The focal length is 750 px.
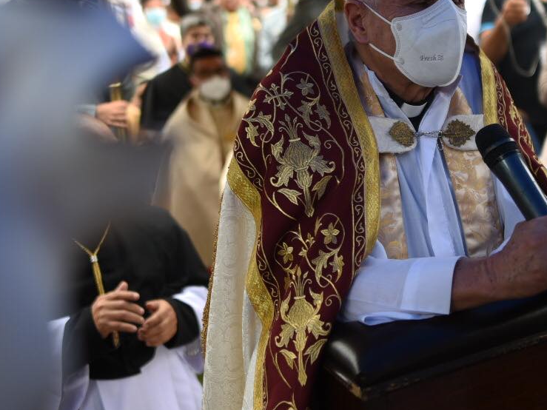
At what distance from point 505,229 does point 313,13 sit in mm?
5487

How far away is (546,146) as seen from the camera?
404 centimetres

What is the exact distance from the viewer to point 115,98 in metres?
3.96

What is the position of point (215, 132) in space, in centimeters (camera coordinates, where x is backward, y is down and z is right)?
(-558, -54, -43)

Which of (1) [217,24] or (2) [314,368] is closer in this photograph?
(2) [314,368]

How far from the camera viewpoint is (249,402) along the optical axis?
2.03 meters

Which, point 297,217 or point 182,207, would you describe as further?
point 182,207

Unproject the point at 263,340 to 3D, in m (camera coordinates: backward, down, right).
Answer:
(-1.99, 0.35, -0.02)

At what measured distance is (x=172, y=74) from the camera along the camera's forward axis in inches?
240

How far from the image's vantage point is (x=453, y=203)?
6.86ft

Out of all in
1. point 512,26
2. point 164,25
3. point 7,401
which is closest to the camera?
point 7,401

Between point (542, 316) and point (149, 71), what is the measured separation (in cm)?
537

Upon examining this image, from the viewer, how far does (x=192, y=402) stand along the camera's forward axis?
10.5ft

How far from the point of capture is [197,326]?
3.14 metres

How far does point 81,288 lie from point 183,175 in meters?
2.58

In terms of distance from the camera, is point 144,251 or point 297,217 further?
point 144,251

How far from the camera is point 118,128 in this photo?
3168 mm

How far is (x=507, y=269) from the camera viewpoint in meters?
1.70

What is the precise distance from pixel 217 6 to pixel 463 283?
6.22 meters

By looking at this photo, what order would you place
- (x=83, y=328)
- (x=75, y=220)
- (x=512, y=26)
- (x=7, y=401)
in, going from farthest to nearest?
(x=512, y=26), (x=83, y=328), (x=75, y=220), (x=7, y=401)

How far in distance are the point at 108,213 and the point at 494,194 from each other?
1317 millimetres

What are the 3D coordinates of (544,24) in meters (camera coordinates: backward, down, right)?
(-5.36, -1.35, 2.02)

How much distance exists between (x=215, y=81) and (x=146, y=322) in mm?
2941
